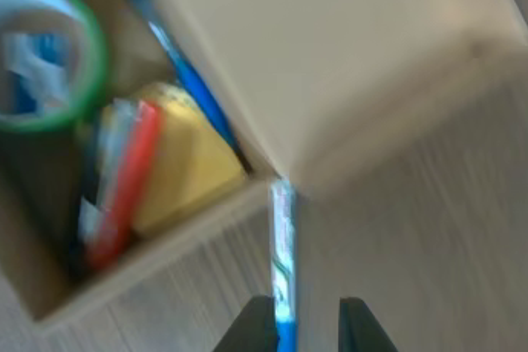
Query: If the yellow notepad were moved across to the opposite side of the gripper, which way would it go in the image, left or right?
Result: Right
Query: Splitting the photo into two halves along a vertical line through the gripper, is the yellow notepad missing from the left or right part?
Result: Right
